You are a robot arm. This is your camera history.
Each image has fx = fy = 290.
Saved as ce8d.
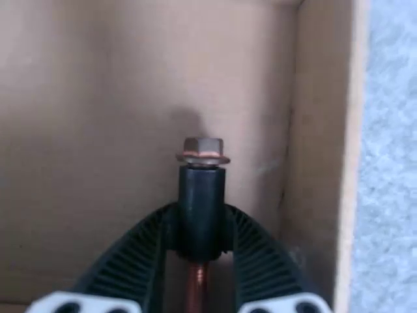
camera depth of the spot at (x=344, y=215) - 94 mm
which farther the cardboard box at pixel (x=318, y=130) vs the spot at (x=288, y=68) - The spot at (x=288, y=68)
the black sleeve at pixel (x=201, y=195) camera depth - 109 mm
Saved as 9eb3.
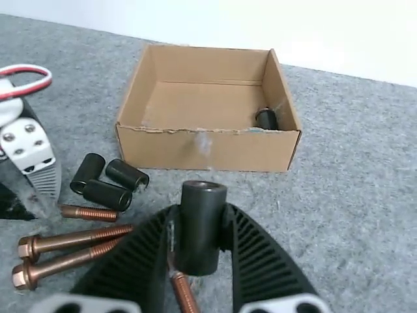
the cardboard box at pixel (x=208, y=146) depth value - 247 mm
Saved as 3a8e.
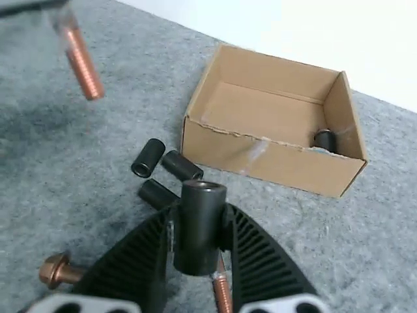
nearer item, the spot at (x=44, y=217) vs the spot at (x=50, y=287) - The spot at (x=50, y=287)
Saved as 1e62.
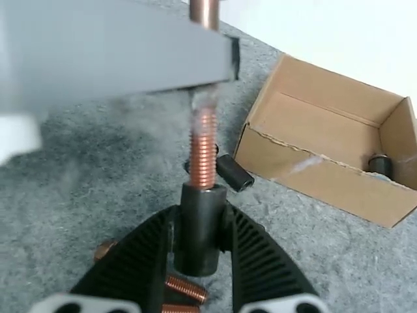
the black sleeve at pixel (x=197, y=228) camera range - 122 mm
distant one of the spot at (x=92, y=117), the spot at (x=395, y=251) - The spot at (x=92, y=117)
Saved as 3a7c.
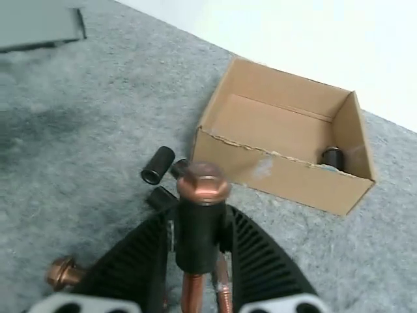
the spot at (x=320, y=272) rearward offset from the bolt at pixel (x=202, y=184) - 119 mm
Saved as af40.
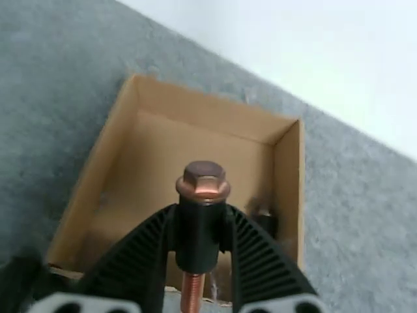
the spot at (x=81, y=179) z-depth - 187 mm
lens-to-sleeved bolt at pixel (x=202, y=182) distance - 106 mm
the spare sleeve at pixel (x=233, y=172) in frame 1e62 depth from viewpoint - 249 mm
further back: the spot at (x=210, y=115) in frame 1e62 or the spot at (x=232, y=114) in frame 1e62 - The spot at (x=232, y=114) in frame 1e62
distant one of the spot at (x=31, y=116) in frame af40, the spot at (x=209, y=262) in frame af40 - The spot at (x=31, y=116) in frame af40
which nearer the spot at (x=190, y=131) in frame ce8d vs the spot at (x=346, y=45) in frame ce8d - The spot at (x=346, y=45) in frame ce8d
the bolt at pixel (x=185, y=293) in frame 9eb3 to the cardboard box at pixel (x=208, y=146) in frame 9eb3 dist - 114 mm
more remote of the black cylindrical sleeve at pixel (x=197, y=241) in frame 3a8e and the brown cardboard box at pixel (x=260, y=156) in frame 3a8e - The brown cardboard box
